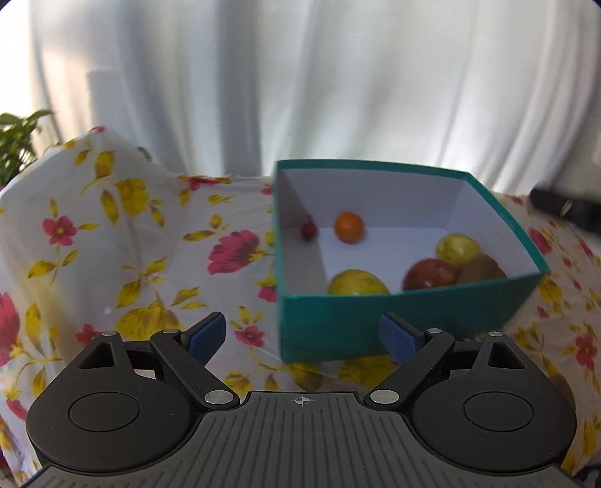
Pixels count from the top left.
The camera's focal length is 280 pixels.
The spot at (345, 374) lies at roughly 250 mm from the camera.
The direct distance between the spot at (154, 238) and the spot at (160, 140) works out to 218 mm.
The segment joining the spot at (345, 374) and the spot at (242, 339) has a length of 108 mm.
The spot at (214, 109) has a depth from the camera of 424 mm.
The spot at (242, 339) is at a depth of 273 mm.
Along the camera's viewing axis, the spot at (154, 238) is 341 mm out.
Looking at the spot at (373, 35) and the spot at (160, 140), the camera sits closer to the spot at (373, 35).
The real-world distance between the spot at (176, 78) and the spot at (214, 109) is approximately 94 mm.
